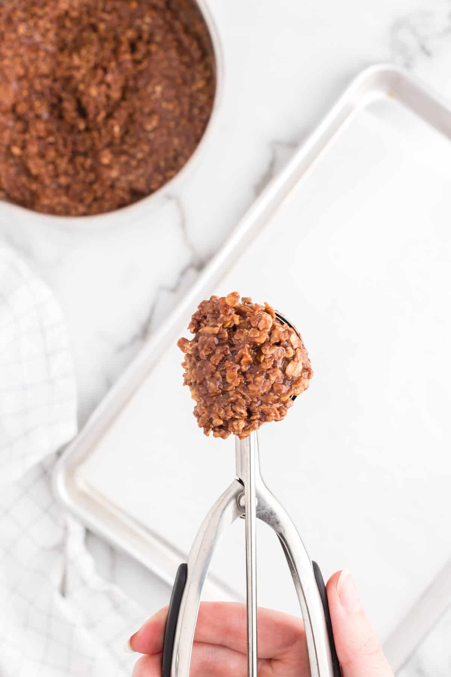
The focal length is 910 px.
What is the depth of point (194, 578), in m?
0.34
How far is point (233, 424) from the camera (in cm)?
31.8
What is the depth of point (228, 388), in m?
0.32
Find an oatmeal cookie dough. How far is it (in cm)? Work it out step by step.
Pixel: (242, 365)
Opposite edges: (232, 292), (248, 434)
Size in pixels = sqrt((248 - 232)^2 + (434 - 292)^2) = 143 px
Actual size ≈ 5.0 cm
Depth = focal length * actual size / size in pixels = 910 * 5.0 / 143 = 31.8 cm
